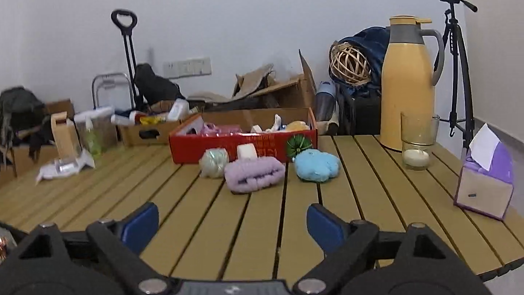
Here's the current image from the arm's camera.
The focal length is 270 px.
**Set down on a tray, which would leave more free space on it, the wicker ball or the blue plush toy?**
The blue plush toy

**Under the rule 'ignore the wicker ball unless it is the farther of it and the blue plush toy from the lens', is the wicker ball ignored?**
No

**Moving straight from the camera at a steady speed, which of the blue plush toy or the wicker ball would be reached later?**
The wicker ball

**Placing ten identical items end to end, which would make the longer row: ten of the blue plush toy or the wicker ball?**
The wicker ball

